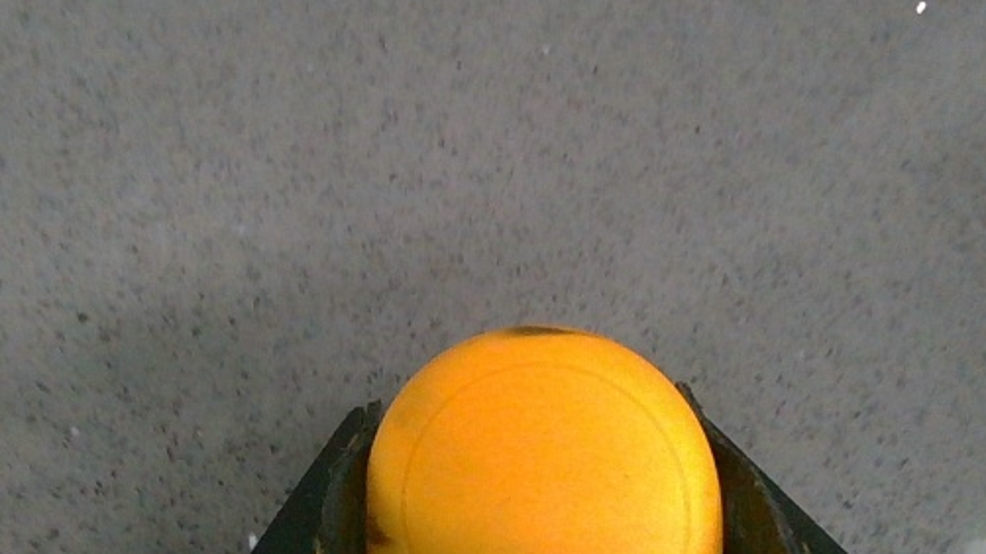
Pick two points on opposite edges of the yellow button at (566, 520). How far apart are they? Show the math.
Actual span ≈ 3.5 cm
Edges: (368, 520), (721, 520)
Span in the image = 721 − 368 = 353 px
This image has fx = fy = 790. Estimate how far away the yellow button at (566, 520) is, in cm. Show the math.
Depth = focal length × actual span / span in the image = 790 × 3.5 / 353 = 7.8 cm
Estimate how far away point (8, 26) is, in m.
0.25
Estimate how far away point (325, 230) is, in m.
0.24
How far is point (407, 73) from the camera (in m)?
0.28
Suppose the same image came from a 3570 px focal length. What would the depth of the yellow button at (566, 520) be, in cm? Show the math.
Depth = focal length × actual span / span in the image = 3570 × 3.5 / 353 = 35.4 cm
